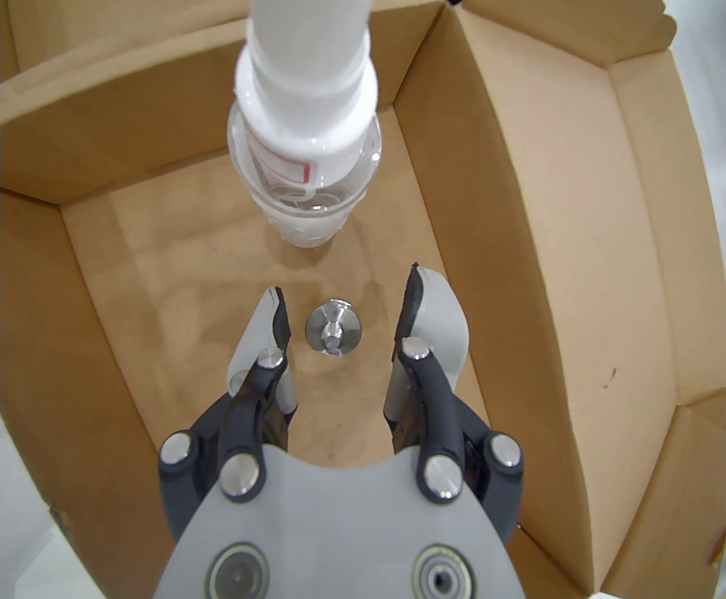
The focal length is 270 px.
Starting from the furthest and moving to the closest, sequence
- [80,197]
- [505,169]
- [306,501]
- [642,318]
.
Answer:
[642,318], [80,197], [505,169], [306,501]

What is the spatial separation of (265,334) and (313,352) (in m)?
0.070

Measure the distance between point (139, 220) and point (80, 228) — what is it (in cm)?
3.3

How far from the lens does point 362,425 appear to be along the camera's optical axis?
0.569 ft

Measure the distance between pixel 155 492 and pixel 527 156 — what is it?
0.248m

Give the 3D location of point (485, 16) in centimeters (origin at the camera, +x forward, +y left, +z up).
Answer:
(10.8, -5.7, 11.9)

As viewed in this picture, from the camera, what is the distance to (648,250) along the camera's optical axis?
201 millimetres

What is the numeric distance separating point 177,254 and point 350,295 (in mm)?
101

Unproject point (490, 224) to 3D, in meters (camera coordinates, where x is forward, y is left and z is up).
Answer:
(0.128, -0.065, 0.030)

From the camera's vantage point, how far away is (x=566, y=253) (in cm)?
12.2

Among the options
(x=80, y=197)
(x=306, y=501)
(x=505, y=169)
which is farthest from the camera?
(x=80, y=197)

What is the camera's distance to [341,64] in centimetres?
3.7

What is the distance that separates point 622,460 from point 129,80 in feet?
0.988

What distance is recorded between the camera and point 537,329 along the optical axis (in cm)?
12.3

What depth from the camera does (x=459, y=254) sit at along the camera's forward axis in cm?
15.8

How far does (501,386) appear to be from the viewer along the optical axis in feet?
0.536

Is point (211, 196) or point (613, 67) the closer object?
point (211, 196)

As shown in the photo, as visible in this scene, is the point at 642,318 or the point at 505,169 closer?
the point at 505,169

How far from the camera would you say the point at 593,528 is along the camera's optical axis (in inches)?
4.94

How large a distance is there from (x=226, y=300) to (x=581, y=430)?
197mm

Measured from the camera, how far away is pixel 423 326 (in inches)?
3.91

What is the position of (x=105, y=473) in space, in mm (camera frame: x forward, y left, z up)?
(111, 111, -83)

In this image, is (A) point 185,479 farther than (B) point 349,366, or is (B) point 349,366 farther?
(B) point 349,366
